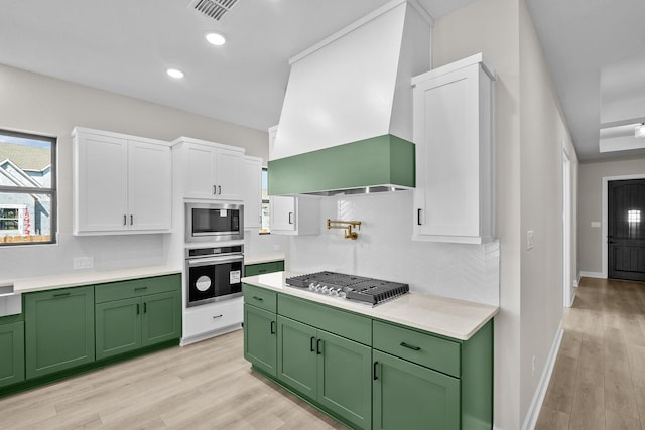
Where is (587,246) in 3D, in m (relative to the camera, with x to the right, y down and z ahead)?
(6.14, 0.72, 7.41)

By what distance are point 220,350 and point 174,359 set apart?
45 centimetres

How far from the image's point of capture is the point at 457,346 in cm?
160

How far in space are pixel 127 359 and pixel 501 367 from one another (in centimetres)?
345

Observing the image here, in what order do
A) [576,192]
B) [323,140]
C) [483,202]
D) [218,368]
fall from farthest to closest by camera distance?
[576,192]
[218,368]
[323,140]
[483,202]

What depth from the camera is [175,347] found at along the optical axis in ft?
11.9

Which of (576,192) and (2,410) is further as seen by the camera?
(576,192)

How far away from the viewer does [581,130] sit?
16.2ft

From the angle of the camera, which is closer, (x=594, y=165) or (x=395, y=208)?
(x=395, y=208)

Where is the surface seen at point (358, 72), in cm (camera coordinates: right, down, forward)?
(26, -102, 229)

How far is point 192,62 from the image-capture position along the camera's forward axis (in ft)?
9.79

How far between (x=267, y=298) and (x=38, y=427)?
179 cm

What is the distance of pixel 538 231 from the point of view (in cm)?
249

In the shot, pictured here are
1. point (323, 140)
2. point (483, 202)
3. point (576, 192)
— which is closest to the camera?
point (483, 202)

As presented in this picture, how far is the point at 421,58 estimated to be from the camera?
2264 millimetres

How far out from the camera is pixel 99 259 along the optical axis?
3.53 meters

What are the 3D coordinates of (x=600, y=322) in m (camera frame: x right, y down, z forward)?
(3.81, 1.48, 4.39)

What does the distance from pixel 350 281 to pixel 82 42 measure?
297 centimetres

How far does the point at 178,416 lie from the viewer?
7.80 feet

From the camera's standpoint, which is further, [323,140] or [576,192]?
[576,192]

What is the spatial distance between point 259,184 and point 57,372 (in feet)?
9.97

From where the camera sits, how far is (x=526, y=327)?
212cm

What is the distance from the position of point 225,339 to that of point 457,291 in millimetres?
2833
